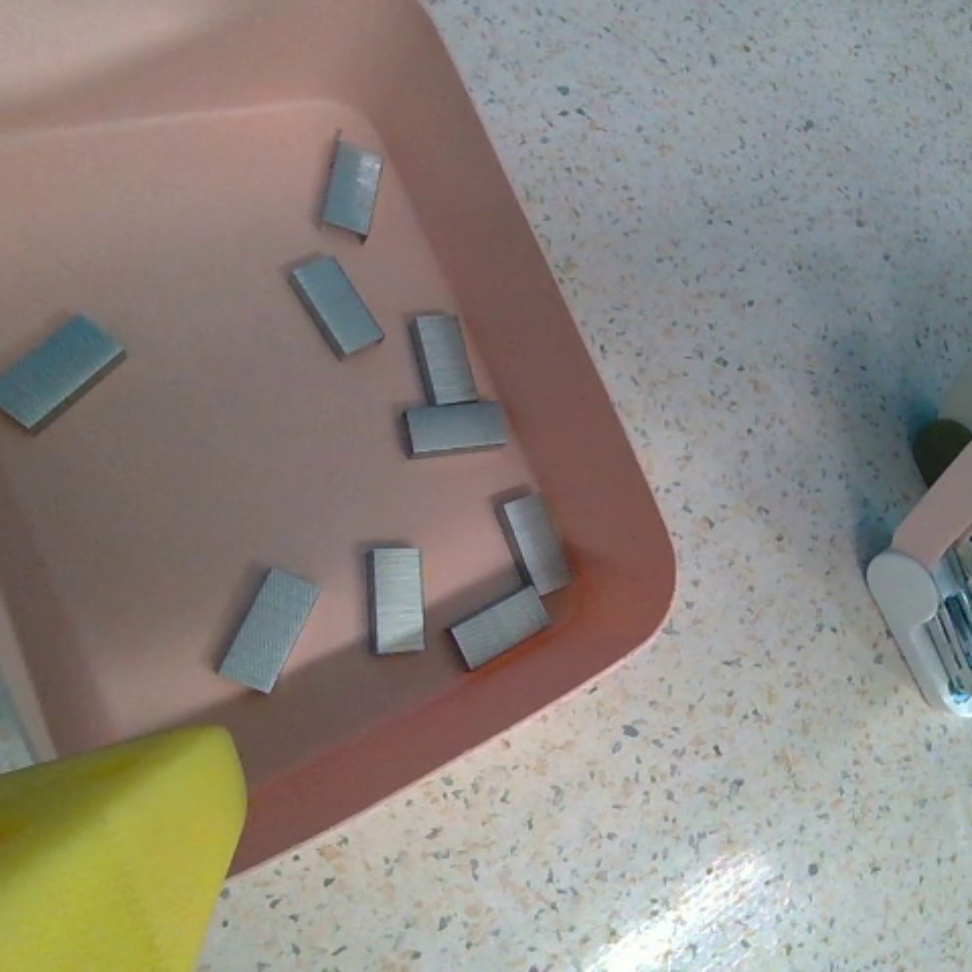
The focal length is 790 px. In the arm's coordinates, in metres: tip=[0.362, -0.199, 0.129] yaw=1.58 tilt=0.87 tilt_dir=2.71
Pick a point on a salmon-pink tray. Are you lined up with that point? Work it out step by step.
Salmon-pink tray: pixel (616, 531)
Going straight down, the gripper lands at: (437, 752)
Gap right in the image ~ 0.045 m
Gap up in the image ~ 0.053 m
Image right, in the arm's axes = (cos(yaw), sin(yaw)) = (cos(1.58), sin(1.58)) = (-0.009, 1.000)
Image up, in the arm's axes = (-sin(yaw), cos(yaw)) = (-1.000, -0.009)
Move = gap right * image right + gap up * image up = 0.045 * (-0.009, 1.000) + 0.053 * (-1.000, -0.009) = (-0.053, 0.045) m
Target = tip + move = (0.362, -0.199) + (-0.053, 0.045) = (0.309, -0.154) m
Length of the move = sqrt((-0.053)**2 + 0.045**2) = 0.070 m
Lined up (within 0.02 m)? 0.070 >= 0.02, so no
